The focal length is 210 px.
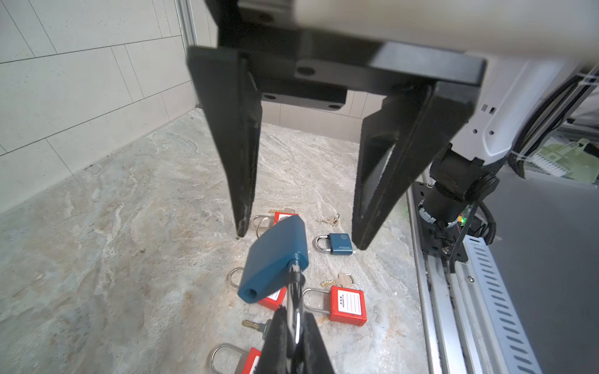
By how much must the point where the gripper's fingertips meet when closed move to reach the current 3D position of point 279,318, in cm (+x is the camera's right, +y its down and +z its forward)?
(-0.3, -0.6, -1.1)

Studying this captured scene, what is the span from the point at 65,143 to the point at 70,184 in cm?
9.6

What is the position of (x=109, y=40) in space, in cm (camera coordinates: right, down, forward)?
(-42.6, -35.1, 49.8)

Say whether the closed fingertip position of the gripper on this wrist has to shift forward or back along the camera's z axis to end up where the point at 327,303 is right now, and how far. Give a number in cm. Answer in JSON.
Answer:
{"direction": "forward", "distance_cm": 21.0}

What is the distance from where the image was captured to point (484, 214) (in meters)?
0.435

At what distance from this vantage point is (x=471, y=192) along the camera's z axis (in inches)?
13.18

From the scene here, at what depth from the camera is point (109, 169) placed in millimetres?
489

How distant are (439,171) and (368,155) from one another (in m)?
0.312

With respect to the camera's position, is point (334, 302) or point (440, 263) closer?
point (334, 302)

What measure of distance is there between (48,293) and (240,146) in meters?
0.401

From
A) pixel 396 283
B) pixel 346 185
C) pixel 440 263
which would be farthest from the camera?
pixel 346 185

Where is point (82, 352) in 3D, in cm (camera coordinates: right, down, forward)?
(-24.4, 16.9, 24.6)

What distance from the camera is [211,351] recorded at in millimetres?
254

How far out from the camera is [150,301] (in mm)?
291

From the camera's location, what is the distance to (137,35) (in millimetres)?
553

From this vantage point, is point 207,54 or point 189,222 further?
point 189,222

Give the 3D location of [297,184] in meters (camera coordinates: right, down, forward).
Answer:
(0.020, -0.031, 0.490)

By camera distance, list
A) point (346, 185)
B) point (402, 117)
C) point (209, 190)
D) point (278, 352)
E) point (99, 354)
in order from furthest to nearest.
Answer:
1. point (346, 185)
2. point (209, 190)
3. point (99, 354)
4. point (402, 117)
5. point (278, 352)

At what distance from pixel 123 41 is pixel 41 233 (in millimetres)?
457

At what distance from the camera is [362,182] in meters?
0.127

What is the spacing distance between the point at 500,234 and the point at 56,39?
95.2 centimetres

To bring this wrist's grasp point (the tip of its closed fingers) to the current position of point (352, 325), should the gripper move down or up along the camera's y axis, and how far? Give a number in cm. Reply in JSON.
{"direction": "down", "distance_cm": 11.1}

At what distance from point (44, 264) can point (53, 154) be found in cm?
26.3

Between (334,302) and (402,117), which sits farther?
(334,302)

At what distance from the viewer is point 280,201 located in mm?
446

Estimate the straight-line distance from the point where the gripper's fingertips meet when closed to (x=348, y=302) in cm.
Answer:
22.4

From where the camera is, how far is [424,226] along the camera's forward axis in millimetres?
403
